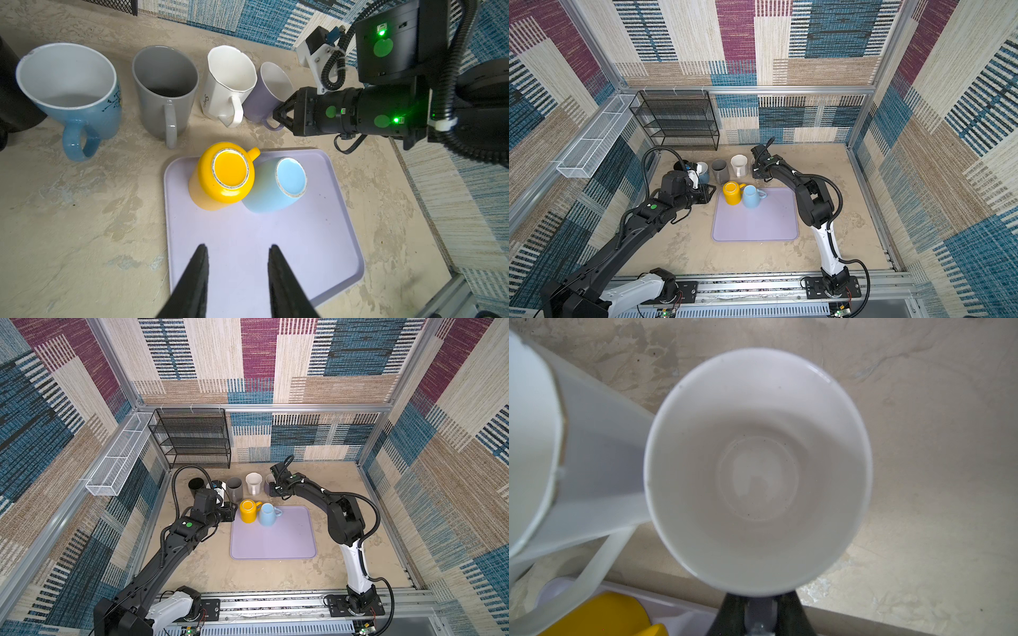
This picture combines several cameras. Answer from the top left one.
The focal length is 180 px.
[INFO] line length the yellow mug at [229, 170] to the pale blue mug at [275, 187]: 0.069 m.
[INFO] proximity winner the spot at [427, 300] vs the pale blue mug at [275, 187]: The pale blue mug at [275, 187].
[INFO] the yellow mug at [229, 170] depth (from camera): 0.230 m.
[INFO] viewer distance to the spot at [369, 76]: 0.190 m.
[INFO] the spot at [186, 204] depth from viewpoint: 0.288 m.
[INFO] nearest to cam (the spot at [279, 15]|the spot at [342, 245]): The spot at [342, 245].
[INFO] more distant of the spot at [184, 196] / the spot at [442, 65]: The spot at [184, 196].
